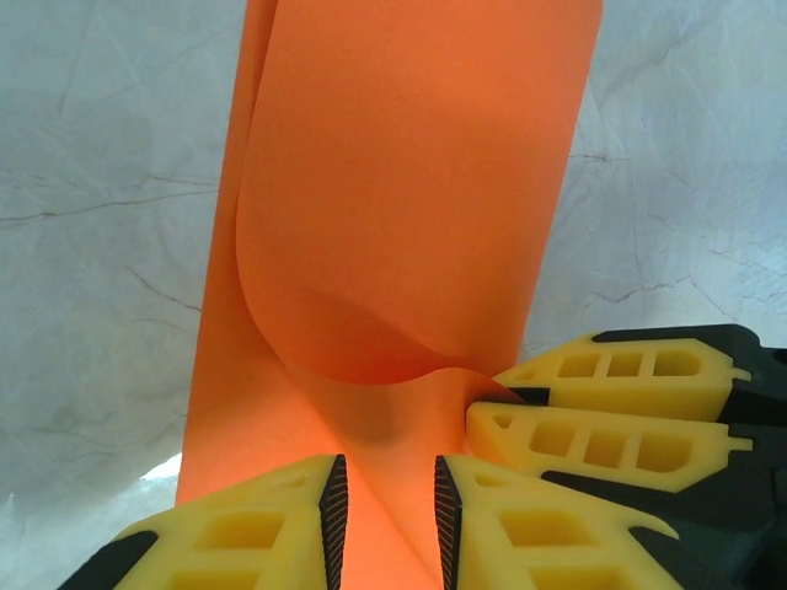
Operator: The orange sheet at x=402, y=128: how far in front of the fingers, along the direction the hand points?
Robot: 50 mm
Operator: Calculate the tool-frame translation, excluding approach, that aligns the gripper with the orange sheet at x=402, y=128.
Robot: 3 mm right, then 58 mm up
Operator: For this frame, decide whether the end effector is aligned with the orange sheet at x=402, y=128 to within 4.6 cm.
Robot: no
